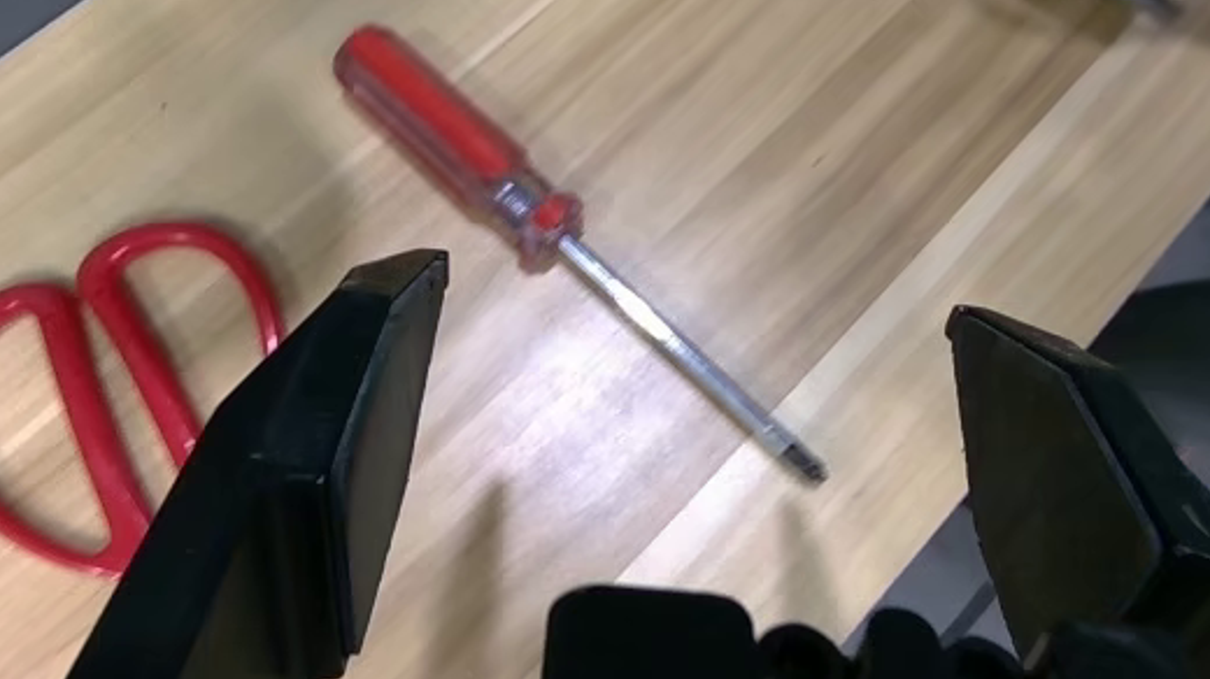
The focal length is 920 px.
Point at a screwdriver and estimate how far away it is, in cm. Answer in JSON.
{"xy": [482, 168], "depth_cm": 25.9}
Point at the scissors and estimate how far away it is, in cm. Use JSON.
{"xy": [101, 284], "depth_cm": 25.5}
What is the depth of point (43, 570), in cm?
23.8
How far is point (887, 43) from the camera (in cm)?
28.2
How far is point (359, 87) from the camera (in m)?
0.264
